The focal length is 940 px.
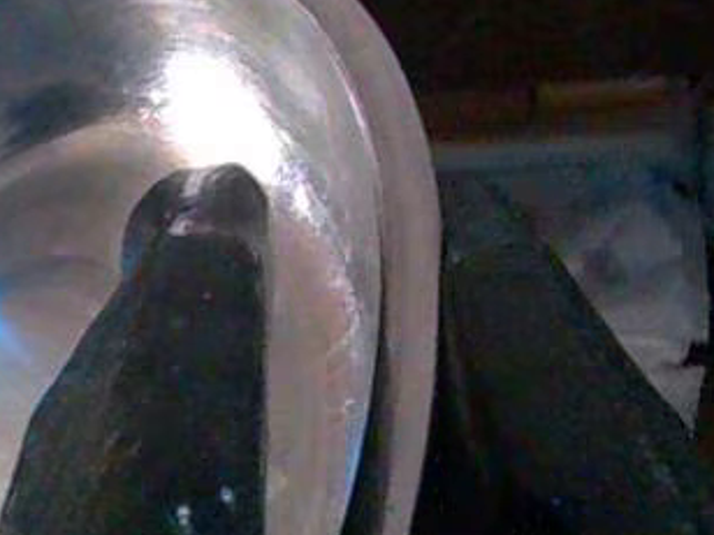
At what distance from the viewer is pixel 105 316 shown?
0.241 feet

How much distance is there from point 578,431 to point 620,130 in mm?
921

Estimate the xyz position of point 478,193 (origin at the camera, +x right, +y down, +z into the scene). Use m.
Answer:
(0.011, -0.007, 0.090)

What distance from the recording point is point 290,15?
120 mm

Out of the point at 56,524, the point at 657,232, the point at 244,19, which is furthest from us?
the point at 657,232

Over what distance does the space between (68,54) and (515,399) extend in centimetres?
12.5

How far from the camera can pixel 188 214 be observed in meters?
0.086

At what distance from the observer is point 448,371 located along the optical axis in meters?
0.071

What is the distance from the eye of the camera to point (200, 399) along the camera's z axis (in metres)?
0.064

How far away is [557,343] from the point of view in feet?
0.229

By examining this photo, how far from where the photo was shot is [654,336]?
0.802 metres

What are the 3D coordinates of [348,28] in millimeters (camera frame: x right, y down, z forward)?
(-1, -29, 110)

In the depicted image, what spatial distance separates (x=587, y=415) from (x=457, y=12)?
330 millimetres

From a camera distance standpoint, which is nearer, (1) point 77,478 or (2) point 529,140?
(1) point 77,478

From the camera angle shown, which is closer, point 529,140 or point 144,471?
point 144,471

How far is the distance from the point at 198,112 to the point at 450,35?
254 millimetres

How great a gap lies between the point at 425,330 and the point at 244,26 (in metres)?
0.073

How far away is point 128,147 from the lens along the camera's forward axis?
16.1cm

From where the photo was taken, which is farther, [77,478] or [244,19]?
[244,19]

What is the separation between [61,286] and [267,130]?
5.4cm

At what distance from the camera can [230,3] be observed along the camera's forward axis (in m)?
0.132

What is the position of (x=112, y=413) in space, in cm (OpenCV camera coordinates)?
(-1.6, 1.0, 6.2)

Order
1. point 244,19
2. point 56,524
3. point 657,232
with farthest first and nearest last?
point 657,232, point 244,19, point 56,524
